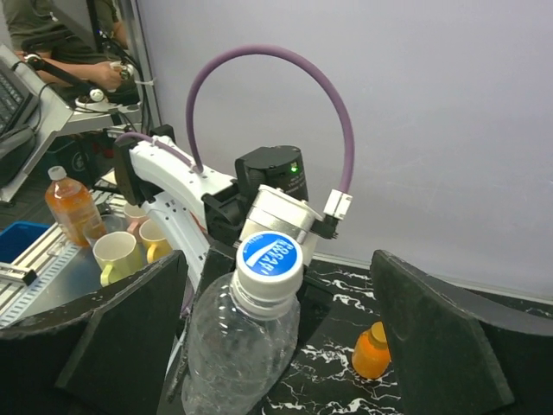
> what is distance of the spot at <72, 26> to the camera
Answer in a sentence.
From the viewpoint of this photo, the spot at <72, 26> is 57.6 centimeters away.
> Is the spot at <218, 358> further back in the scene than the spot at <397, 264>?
Yes.
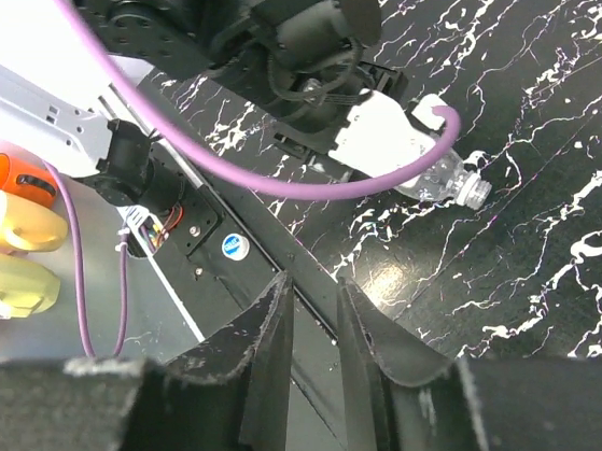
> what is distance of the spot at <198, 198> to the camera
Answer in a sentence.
From the viewpoint of this photo, the spot at <198, 198> is 57.2 centimeters away.
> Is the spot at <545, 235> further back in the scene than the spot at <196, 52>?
Yes.
